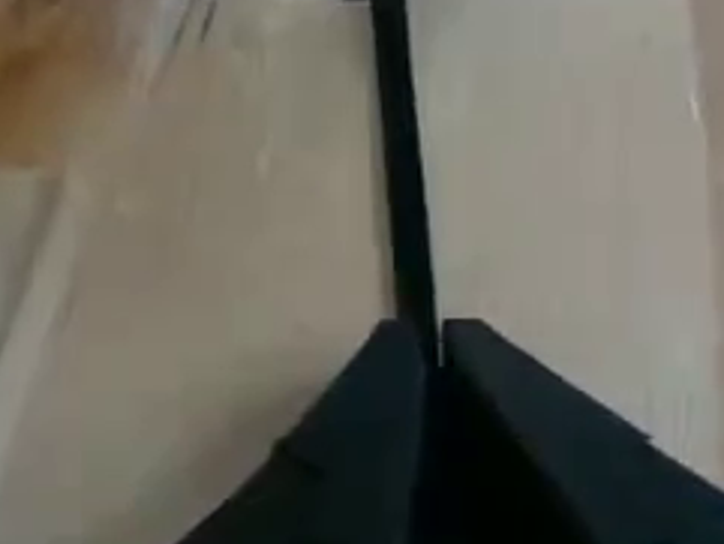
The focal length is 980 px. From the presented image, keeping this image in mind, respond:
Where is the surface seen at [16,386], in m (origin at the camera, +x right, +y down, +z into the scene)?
(-0.038, 0.012, 0.109)

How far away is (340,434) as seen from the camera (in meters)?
0.077

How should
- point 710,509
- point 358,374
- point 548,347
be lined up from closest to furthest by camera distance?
1. point 710,509
2. point 358,374
3. point 548,347

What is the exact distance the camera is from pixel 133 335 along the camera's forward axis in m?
0.112

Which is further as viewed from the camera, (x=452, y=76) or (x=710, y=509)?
(x=452, y=76)

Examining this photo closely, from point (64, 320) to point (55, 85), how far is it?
0.034 meters

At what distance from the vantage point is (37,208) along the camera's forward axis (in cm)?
11.9

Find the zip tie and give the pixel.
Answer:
(401, 284)

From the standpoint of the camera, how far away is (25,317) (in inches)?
4.43

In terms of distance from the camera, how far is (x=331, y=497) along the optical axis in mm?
67

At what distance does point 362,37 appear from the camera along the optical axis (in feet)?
0.430

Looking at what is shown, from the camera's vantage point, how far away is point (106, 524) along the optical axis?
0.103m

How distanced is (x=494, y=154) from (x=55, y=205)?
0.055 meters

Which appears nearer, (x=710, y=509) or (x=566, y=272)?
(x=710, y=509)

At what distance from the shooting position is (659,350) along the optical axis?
11.2 centimetres

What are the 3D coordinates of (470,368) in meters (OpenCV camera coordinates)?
(0.010, 0.009, 0.091)

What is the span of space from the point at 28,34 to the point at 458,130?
6.0 centimetres
